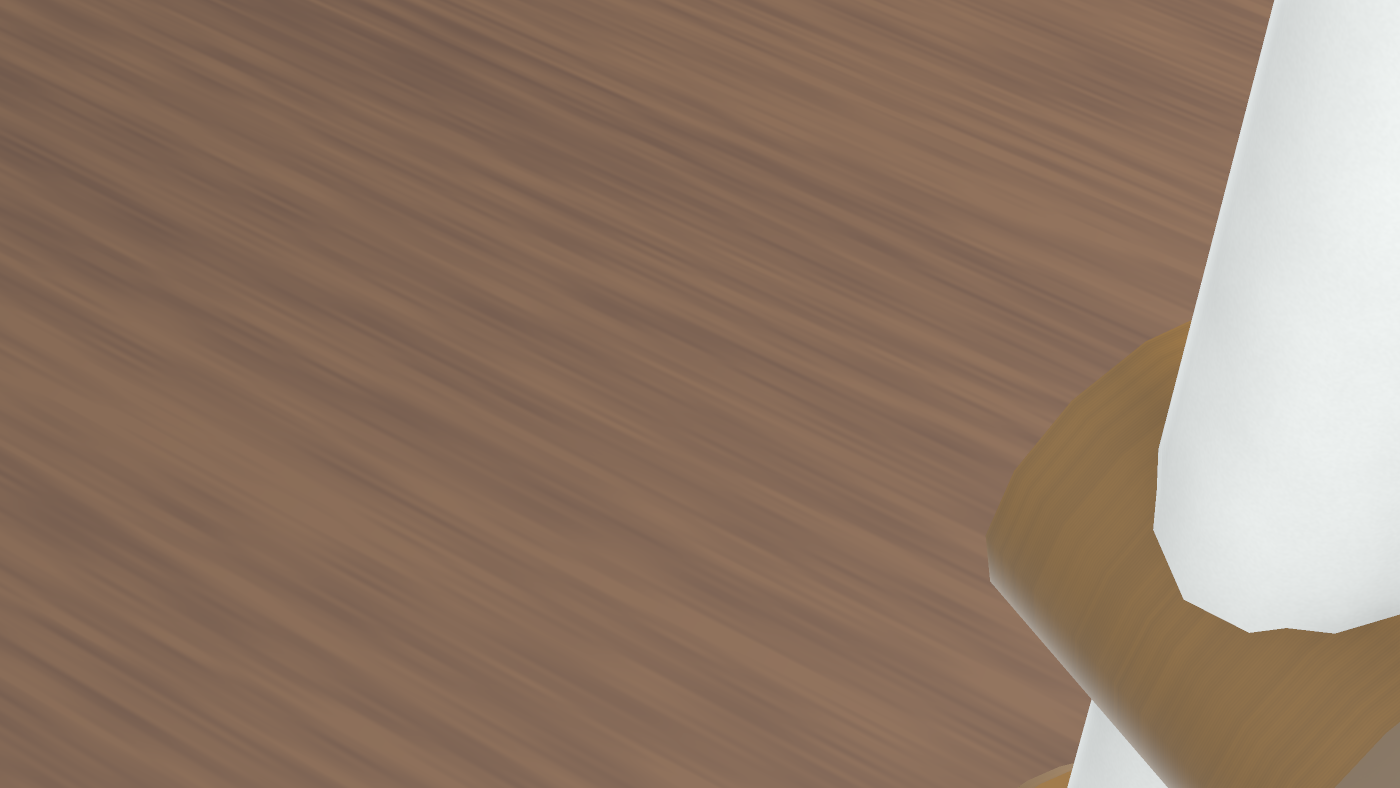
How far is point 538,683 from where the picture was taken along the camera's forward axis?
61.3 centimetres

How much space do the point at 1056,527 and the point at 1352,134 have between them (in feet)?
0.40

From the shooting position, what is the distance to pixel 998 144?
752mm

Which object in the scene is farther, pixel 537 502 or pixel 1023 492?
pixel 537 502

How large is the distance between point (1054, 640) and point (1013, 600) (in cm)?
1.3

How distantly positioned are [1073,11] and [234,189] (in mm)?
281

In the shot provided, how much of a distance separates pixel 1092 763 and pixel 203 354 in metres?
0.32

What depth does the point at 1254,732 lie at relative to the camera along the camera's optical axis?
40.0cm

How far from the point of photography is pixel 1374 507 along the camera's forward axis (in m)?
0.37

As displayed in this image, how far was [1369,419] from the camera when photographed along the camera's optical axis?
358 millimetres

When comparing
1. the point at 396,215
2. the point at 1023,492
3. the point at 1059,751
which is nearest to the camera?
the point at 1023,492

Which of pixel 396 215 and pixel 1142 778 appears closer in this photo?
pixel 1142 778

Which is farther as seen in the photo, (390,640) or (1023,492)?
(390,640)

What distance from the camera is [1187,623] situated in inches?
16.17

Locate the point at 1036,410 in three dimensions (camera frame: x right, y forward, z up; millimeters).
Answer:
(95, 679, -5)

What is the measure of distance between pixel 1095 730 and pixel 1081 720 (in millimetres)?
145

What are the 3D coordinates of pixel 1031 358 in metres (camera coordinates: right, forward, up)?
(0.095, 0.693, 0.010)

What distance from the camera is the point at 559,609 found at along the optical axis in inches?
24.73

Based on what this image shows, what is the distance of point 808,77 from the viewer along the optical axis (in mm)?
770

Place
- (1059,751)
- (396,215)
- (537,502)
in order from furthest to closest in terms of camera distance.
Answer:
(396,215), (537,502), (1059,751)

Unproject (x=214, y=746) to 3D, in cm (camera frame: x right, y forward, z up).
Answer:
(-12.0, 59.7, -8.7)

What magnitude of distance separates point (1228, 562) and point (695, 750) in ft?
0.76

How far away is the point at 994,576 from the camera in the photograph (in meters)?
0.46
